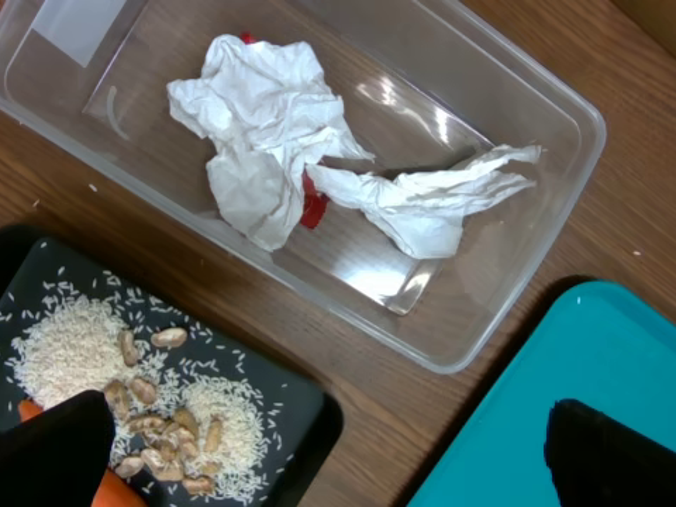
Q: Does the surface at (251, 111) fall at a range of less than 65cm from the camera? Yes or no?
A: Yes.
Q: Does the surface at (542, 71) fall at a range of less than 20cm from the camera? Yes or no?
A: No.
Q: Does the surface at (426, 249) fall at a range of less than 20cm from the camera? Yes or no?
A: No.
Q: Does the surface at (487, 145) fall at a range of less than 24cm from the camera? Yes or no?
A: No.
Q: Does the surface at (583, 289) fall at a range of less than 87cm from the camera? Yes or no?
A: Yes.
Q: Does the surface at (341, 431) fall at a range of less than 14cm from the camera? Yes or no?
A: No.
